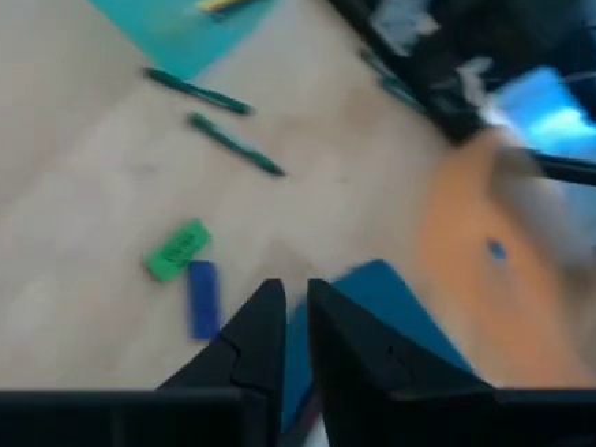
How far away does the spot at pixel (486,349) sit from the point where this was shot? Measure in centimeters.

46.4 cm.

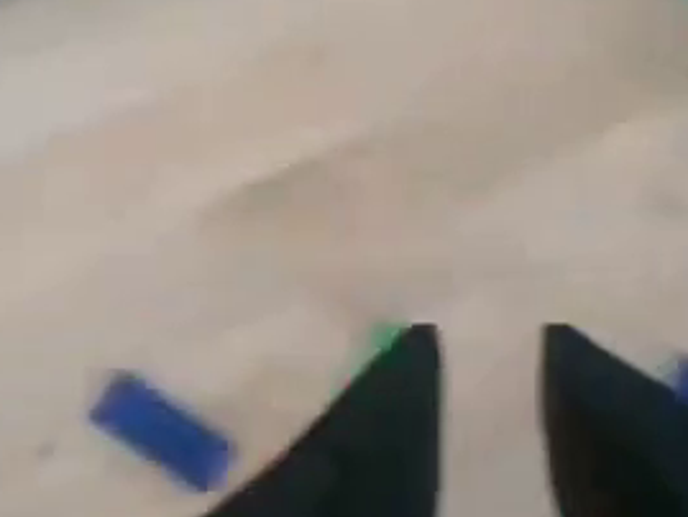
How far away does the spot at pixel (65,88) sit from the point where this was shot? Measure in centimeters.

32.3 cm.

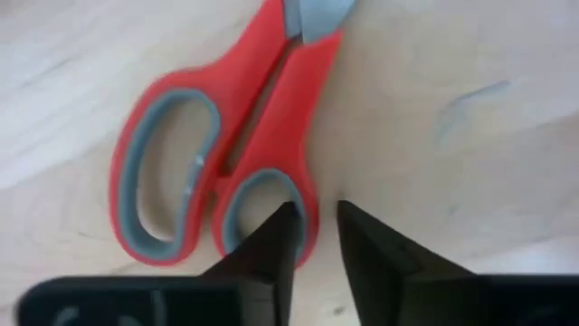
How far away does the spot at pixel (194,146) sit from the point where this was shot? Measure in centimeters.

9.5 cm.

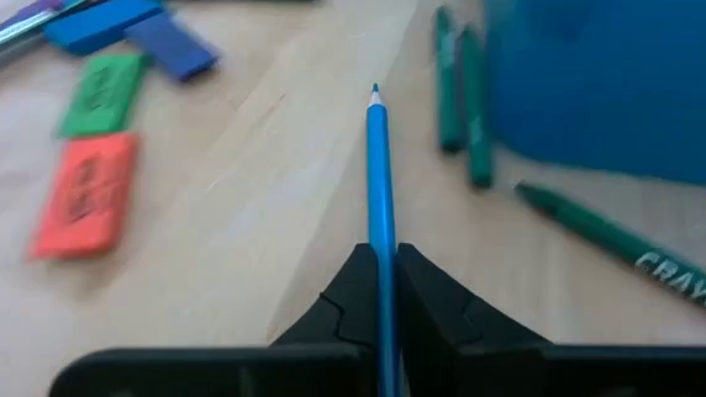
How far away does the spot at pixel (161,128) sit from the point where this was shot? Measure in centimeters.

12.6 cm.

